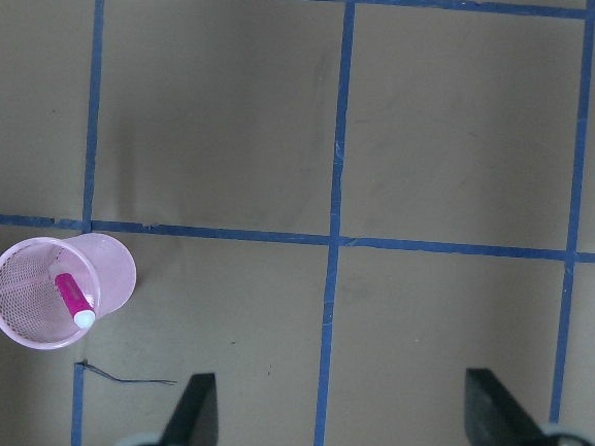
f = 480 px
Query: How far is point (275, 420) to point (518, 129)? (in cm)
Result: 38.1cm.
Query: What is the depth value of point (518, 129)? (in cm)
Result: 47.1cm.
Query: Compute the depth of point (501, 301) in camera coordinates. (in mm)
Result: 482mm.
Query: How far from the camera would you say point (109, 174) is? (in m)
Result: 0.477m.
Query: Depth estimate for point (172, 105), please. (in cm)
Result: 47.2cm.
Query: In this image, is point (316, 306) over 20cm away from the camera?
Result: Yes.
